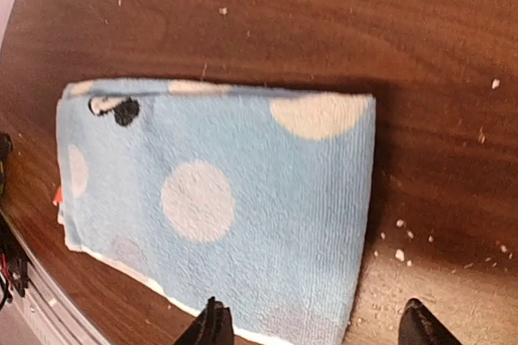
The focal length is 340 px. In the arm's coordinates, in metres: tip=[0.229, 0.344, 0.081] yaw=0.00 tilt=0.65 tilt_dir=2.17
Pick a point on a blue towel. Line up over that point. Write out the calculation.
Blue towel: at (226, 193)
Going straight down, the gripper lands at: (369, 262)
Error right in the picture ≈ -0.068 m
Error up in the picture ≈ 0.035 m
Picture right, in the arm's axes = (cos(yaw), sin(yaw)) = (cos(0.00), sin(0.00)) = (1.000, 0.000)
Picture up, in the arm's axes = (-sin(yaw), cos(yaw)) = (0.000, 1.000)
Move = error right × picture right + error up × picture up = -0.068 × (1.000, 0.000) + 0.035 × (0.000, 1.000) = (-0.068, 0.035) m
Goal = tip + move = (0.229, 0.344) + (-0.068, 0.035) = (0.161, 0.379) m
Length of the move = √((-0.068)² + 0.035²) = 0.076 m
Lined up to begin with (within 0.02 m)? 0.076 ≥ 0.02, so no
